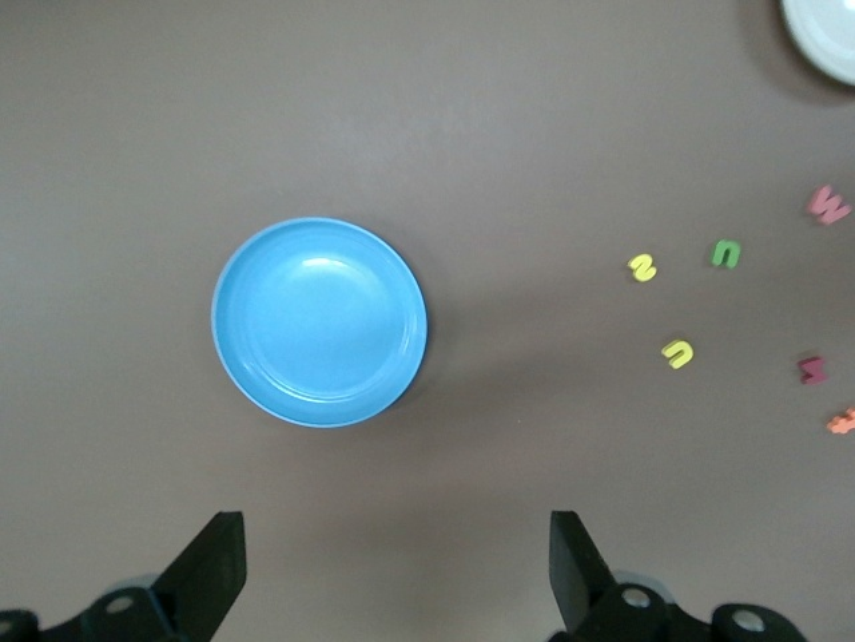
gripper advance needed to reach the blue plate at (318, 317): 13.2 inches.
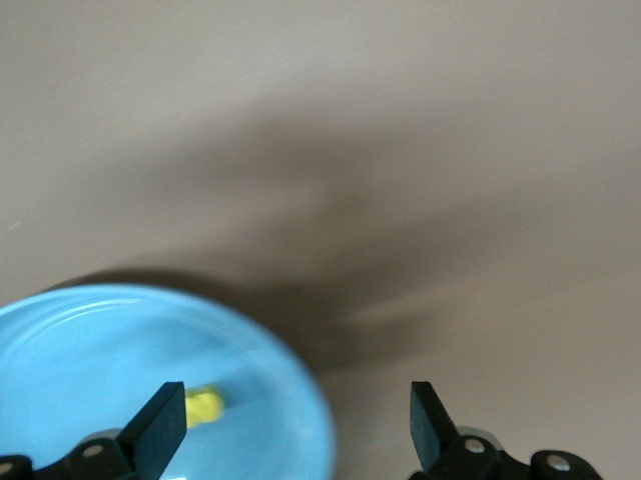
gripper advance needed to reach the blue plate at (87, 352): 1.2 inches.
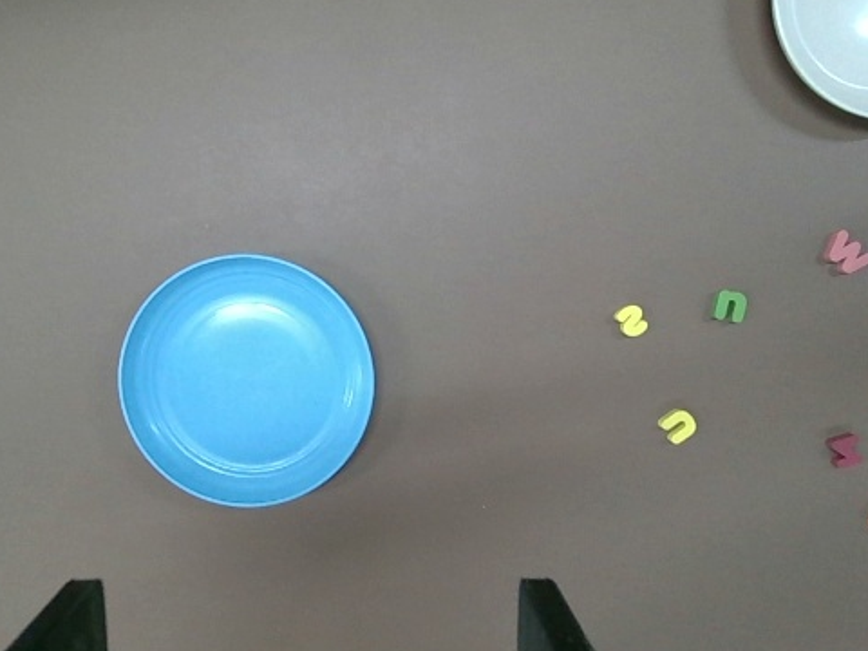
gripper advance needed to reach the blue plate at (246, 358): 15.6 inches.
